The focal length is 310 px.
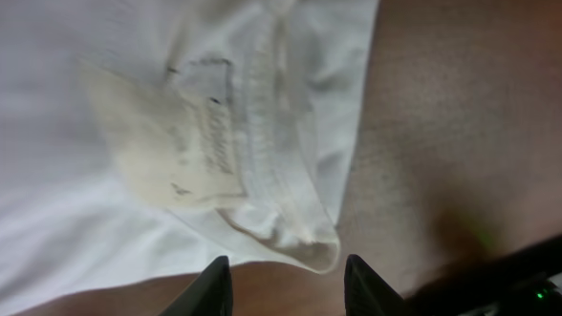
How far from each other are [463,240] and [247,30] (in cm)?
26.3

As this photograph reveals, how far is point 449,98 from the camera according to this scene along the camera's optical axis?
20.0 centimetres

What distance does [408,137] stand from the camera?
0.678 ft

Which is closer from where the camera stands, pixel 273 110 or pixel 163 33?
pixel 163 33

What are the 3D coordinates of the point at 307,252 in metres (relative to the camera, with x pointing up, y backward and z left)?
(-0.070, -0.229, -0.020)

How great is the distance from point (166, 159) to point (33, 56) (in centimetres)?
7.1

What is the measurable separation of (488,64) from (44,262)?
0.974 feet

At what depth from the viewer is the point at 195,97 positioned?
0.158m

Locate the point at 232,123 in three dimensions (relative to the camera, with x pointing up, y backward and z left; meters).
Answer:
(0.018, -0.168, 0.026)

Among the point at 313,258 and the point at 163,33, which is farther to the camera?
the point at 313,258

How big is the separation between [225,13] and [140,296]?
188 millimetres

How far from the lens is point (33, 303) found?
0.192 m

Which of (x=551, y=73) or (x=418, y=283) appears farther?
(x=418, y=283)

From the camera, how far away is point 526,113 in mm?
223

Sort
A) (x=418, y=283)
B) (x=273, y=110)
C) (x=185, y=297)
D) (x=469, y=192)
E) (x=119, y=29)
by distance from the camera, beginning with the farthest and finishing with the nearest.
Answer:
(x=418, y=283) > (x=469, y=192) > (x=273, y=110) > (x=119, y=29) > (x=185, y=297)

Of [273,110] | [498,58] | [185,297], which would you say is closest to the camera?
[185,297]

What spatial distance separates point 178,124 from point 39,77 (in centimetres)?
6.0

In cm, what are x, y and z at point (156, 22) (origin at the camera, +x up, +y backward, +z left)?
(6.0, -13.9, 5.5)

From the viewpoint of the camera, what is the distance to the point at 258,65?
156 millimetres

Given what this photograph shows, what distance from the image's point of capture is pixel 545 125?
234 millimetres

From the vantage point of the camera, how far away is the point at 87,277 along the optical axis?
193mm

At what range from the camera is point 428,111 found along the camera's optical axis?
200 millimetres
